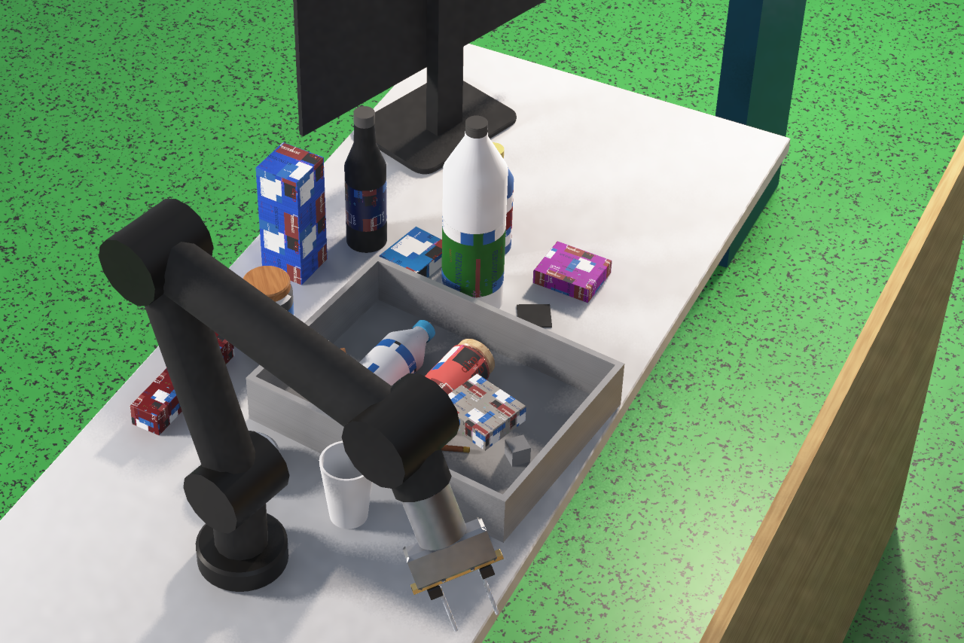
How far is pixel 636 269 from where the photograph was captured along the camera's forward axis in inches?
116.52

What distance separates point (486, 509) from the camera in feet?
8.328

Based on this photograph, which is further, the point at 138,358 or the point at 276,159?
the point at 138,358

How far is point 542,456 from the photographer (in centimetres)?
256.7

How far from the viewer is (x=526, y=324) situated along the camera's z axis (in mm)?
2753

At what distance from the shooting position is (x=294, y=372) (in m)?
2.175

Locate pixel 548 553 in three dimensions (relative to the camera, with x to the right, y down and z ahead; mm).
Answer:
(117, 407, 3559)

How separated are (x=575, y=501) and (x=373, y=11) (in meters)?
1.095

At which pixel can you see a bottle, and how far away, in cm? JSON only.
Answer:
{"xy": [474, 216], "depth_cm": 274.6}

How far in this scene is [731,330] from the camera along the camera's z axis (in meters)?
4.004

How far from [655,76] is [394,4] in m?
1.752

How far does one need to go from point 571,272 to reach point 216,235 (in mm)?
1446

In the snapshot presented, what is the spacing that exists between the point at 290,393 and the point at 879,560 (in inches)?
53.32

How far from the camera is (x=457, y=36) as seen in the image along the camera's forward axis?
3083 millimetres

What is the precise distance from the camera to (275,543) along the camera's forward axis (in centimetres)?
250.1

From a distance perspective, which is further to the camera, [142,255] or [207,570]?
[207,570]

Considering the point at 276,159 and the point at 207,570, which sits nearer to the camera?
the point at 207,570

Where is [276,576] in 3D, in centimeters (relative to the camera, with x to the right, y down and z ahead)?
(-25.2, 31.3, 249.8)
